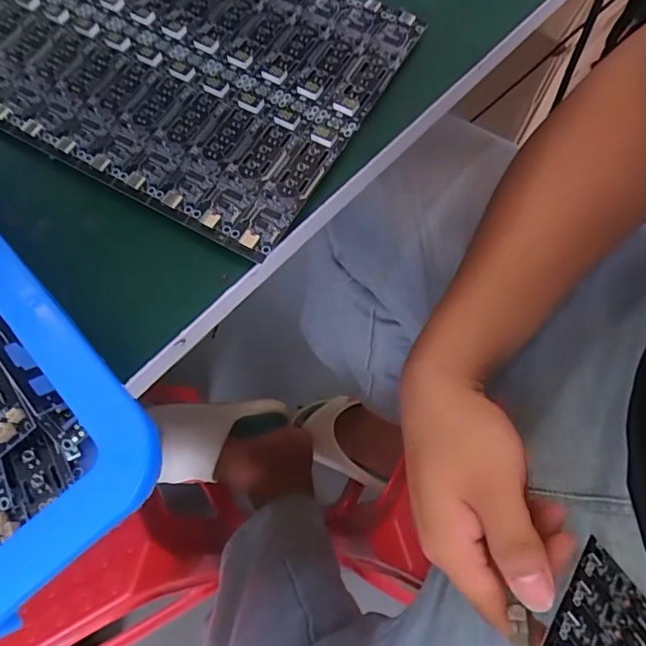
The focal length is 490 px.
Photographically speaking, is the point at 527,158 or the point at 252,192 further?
the point at 527,158

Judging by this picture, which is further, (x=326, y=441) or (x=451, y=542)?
(x=326, y=441)

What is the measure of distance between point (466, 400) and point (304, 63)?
0.704 ft

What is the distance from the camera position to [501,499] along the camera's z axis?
25.1cm

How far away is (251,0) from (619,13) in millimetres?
347

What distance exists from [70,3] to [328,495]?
0.817 metres

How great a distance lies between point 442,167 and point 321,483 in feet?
2.320

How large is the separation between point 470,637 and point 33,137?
0.416 m

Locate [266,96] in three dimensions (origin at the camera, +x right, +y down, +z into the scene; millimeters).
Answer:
(-32, -129, 284)

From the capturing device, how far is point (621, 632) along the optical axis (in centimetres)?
27.6

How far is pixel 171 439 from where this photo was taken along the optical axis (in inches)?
26.38

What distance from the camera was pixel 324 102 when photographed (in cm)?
28.1

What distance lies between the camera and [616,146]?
30.8cm

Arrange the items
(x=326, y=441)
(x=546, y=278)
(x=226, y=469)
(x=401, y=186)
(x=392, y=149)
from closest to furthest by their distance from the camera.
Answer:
1. (x=392, y=149)
2. (x=546, y=278)
3. (x=401, y=186)
4. (x=226, y=469)
5. (x=326, y=441)

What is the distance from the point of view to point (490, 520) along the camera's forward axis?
25.3 cm

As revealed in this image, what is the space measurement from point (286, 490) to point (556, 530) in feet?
1.407

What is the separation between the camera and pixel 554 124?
324mm

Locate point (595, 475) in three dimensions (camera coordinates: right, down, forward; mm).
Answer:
(186, 104, 339)

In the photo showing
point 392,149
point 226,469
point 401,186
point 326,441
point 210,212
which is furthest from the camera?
point 326,441

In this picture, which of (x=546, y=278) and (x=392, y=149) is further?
(x=546, y=278)

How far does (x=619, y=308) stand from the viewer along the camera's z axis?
1.209 feet

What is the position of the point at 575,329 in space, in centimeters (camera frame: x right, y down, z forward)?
(18.8, 0.5, 37.4)

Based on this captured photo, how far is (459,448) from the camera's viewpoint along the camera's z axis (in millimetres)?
260
